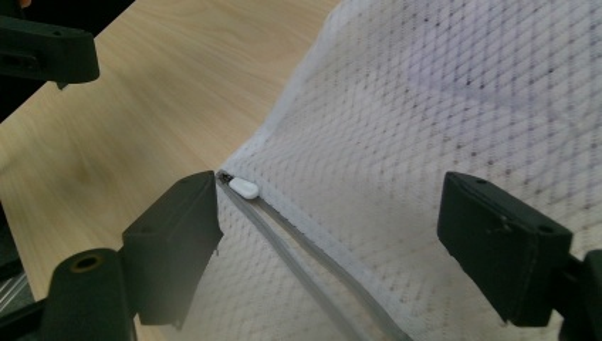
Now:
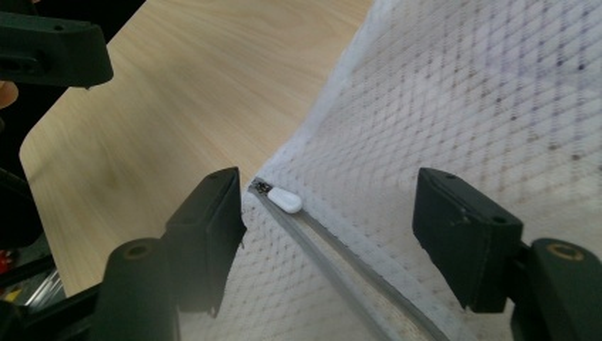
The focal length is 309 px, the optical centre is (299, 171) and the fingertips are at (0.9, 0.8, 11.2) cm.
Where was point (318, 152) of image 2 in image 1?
[275, 148]
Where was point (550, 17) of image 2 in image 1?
[451, 45]
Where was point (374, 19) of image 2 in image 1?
[323, 38]
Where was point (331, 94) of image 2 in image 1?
[287, 99]
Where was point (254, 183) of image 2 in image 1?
[218, 175]
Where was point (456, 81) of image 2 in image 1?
[386, 91]
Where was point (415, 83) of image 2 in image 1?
[355, 92]
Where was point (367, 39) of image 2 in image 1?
[317, 54]
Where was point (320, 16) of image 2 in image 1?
[283, 34]
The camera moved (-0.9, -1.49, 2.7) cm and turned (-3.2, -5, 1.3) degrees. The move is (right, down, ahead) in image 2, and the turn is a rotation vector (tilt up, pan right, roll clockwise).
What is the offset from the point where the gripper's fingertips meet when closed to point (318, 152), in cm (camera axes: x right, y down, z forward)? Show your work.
In image 1: (275, 148)
Lens distortion: small
With the camera's turn undone = (275, 148) rotated by (3.2, 5, -1.3) degrees = (301, 131)
Shift in y = 131 - 152 = -21 px
Pixels from centre = 131 - 171 = -40 px
Depth = (focal length * move down - pixels from centre * move ahead) / shift = (309 * (-1.49) - (-40) * 2.7) / (-21) = (-460.41 - (-108)) / (-21) = -352.41 / (-21) = 16.8 cm
Right of the camera = (x - centre x) * depth / focal length = (318 - 299) * 16.8 / 309 = 1.0 cm
Down from the camera = (y - centre y) * depth / focal length = (152 - 171) * 16.8 / 309 = -1.0 cm
Offset = (right, down, depth) - fingertips = (1.0, -1.0, 16.8) - (0.9, 0.8, 11.2) = (0.1, -1.8, 5.6) cm
Between the fingers? no
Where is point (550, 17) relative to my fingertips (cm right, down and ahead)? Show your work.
In image 1: (451, 45)
Lens distortion: small
With the camera's turn undone = (451, 45) rotated by (3.2, 5, -1.3) degrees = (487, 13)
Shift in x = 487 - 550 = -63 px
Pixels from centre = 487 - 299 = 188 px
Depth = (focal length * move right - pixels from centre * move ahead) / shift = (309 * (-0.9) - 188 * 2.7) / (-63) = (-278.1 - 507.6) / (-63) = -785.7 / (-63) = 12.5 cm
Right of the camera = (x - centre x) * depth / focal length = (550 - 299) * 12.5 / 309 = 10.2 cm
Down from the camera = (y - centre y) * depth / focal length = (17 - 171) * 12.5 / 309 = -6.2 cm
Offset = (right, down, depth) - fingertips = (10.2, -6.2, 12.5) - (0.9, 0.8, 11.2) = (9.3, -7.0, 1.3) cm
Between the fingers? no
